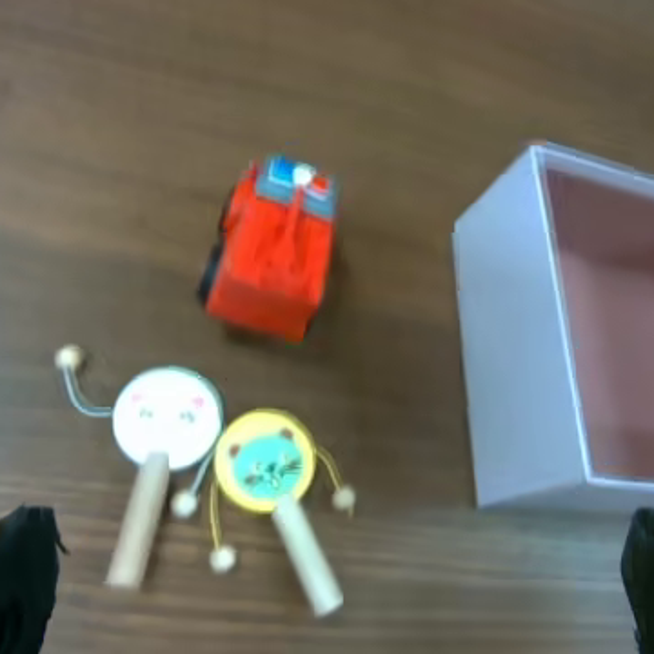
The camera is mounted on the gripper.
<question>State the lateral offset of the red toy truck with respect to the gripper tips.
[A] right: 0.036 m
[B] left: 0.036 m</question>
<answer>[B]</answer>
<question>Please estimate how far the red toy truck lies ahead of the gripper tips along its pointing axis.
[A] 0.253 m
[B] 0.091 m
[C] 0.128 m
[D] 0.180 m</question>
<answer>[D]</answer>
